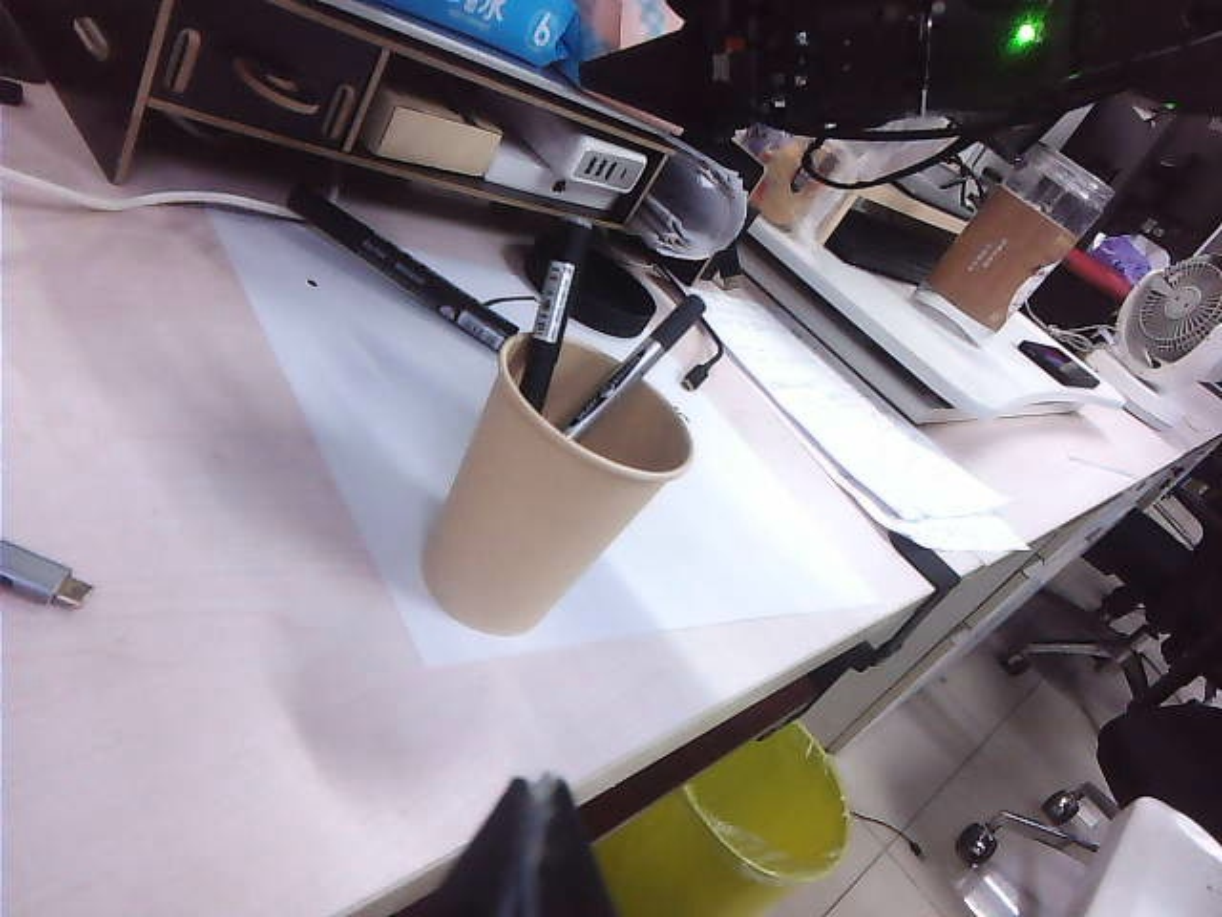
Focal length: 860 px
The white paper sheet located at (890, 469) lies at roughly 26.9 inches from the camera.
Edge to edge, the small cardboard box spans 1.4 inches.
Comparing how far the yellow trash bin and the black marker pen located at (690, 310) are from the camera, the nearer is the black marker pen.
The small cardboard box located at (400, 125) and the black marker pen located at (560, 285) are 10.2 inches apart.
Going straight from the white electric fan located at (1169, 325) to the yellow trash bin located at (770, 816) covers 41.4 inches.
